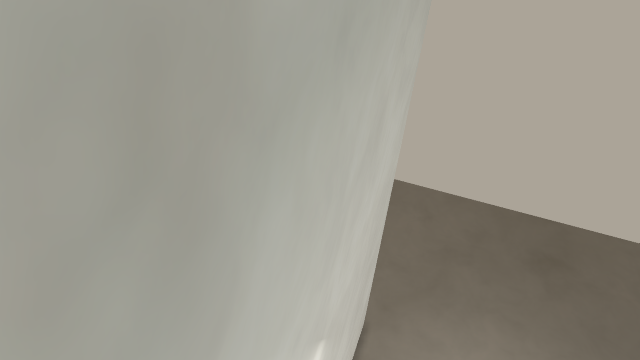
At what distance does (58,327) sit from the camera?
26.3cm

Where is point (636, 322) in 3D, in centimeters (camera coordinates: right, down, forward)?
(162.9, 73.4, 293.0)

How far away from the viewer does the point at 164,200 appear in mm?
334

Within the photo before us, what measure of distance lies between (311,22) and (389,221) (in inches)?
113.58

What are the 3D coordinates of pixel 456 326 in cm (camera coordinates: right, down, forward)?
(67.8, 72.7, 282.5)

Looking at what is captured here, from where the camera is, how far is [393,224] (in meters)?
3.345

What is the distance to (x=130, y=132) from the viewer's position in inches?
10.98

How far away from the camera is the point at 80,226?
259mm

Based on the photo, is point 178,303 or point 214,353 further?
point 214,353

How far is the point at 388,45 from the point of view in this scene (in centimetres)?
107.8

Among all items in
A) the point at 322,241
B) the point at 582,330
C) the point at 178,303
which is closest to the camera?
the point at 178,303

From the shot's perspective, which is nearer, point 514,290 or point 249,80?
point 249,80

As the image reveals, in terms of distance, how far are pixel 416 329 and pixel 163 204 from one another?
262.4 cm

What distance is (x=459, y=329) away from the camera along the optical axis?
9.229 ft

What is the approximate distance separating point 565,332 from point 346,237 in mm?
2102

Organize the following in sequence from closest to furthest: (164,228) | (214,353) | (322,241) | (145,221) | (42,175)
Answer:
1. (42,175)
2. (145,221)
3. (164,228)
4. (214,353)
5. (322,241)

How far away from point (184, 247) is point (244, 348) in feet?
0.880

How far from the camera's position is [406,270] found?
308.1cm

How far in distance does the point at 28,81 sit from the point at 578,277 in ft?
11.012

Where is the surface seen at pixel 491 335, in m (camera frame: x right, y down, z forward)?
(0.844, 0.765, 2.800)

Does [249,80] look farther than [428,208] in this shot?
No

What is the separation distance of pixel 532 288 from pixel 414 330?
742 millimetres

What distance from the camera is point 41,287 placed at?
24.3 cm
